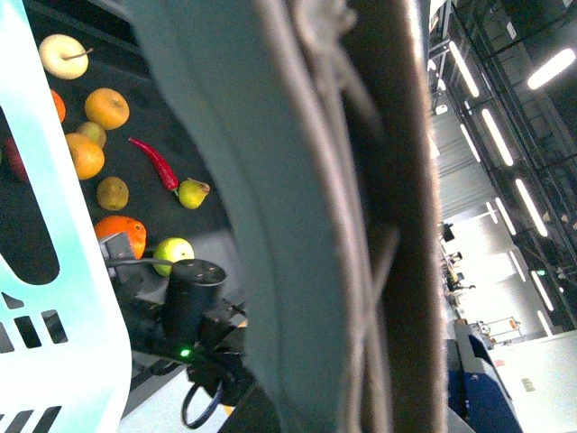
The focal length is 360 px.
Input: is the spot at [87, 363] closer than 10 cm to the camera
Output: No
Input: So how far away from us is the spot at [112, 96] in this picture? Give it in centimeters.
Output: 71.5 cm
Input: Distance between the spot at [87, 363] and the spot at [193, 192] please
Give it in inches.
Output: 26.7 in
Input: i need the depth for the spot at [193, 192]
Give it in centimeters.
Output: 85.0 cm
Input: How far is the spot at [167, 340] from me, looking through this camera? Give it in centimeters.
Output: 36.8 cm
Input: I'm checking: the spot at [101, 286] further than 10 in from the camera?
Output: No
